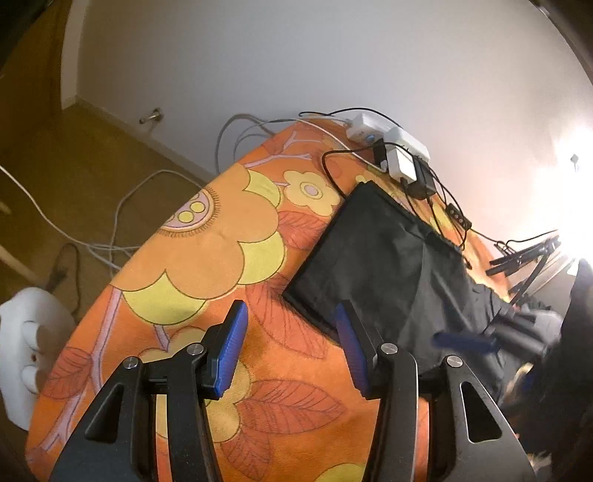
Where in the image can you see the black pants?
[386,260]

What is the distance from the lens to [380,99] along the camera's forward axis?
32.8cm

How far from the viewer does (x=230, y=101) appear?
1.412 feet

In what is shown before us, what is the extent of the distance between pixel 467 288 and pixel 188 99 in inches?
27.05

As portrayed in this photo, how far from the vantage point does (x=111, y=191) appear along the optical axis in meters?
0.47

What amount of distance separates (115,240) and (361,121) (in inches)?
22.07

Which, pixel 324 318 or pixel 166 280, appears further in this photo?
pixel 324 318

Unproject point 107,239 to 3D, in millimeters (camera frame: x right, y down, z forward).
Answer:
(-431, -17, 406)

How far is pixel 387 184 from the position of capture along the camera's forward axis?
30.8 cm

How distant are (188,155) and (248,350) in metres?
0.62

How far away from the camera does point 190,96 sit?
44.4 centimetres

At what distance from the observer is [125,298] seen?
0.342 ft

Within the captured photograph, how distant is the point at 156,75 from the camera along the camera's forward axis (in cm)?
41.2

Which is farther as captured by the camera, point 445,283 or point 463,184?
point 463,184

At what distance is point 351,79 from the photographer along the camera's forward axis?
12.65 inches

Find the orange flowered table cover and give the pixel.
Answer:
(222, 252)

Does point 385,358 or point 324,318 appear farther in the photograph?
point 324,318

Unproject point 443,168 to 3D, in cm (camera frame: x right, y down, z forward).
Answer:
(29.8, -15.6, 36.2)

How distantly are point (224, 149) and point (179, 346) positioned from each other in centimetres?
53.5
